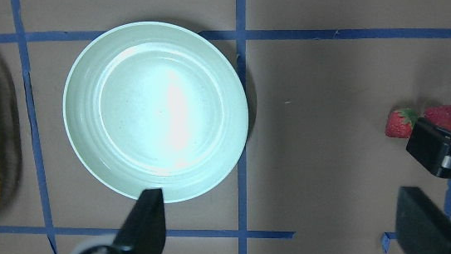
Operator: From fingertips to the plate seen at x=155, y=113, what's the distance? Measure in cm. Answer in a sentence.
Robot: The plate is located 29.3 cm from the end effector's fingertips.
Operator: In this image, is the strawberry seen at x=400, y=121 less than 51 cm from the tips of the fingers? Yes or no?
Robot: yes
